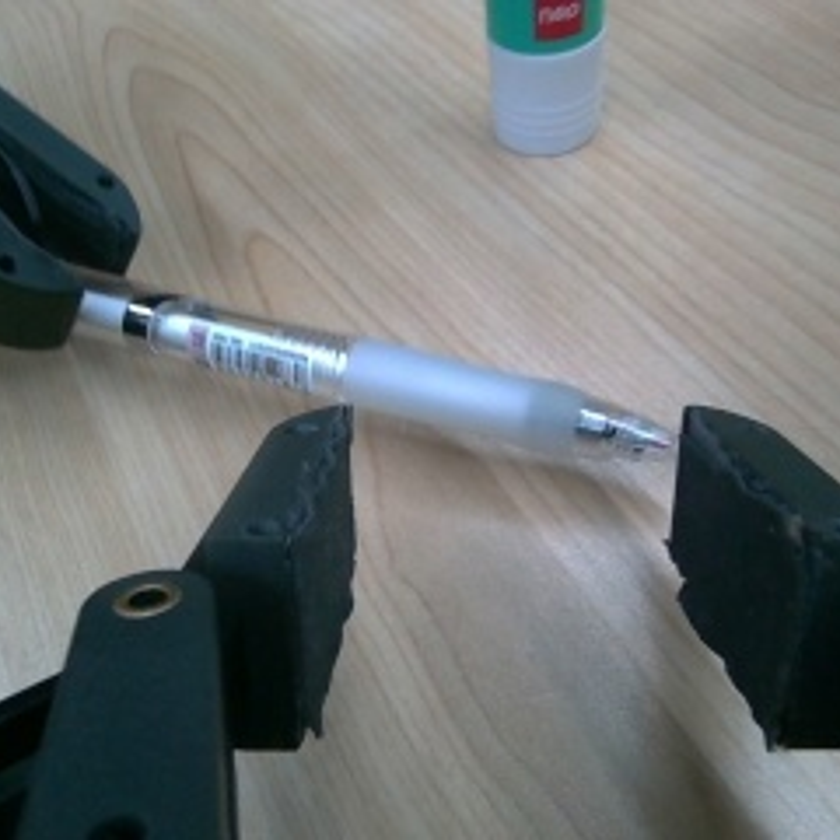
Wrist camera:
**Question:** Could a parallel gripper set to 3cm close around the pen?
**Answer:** yes

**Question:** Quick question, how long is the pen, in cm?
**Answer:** 10.2cm

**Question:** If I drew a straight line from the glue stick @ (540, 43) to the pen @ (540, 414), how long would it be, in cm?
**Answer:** 8.4cm

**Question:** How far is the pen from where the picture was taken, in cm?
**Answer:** 11.8cm

